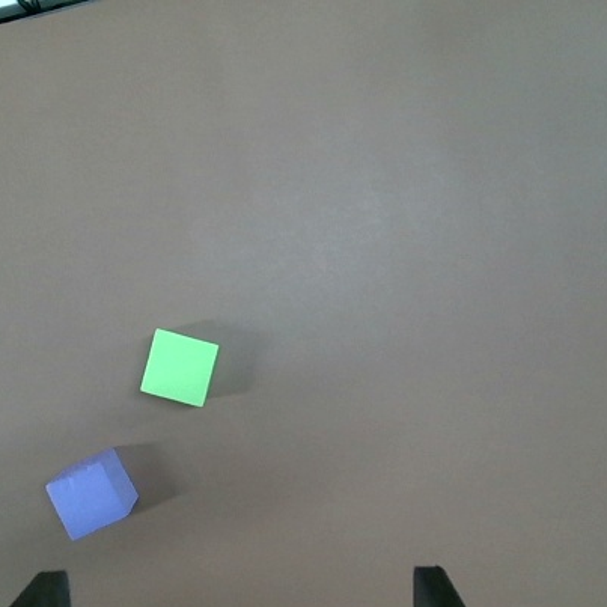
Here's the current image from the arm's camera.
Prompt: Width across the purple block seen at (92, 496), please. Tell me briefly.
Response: 7.2 cm wide.

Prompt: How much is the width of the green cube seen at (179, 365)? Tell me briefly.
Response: Best guess: 6.2 cm.

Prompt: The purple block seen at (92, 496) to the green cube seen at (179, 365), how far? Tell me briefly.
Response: Best guess: 14.8 cm.

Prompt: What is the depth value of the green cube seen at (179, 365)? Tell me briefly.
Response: Roughly 54.5 cm from the viewpoint.

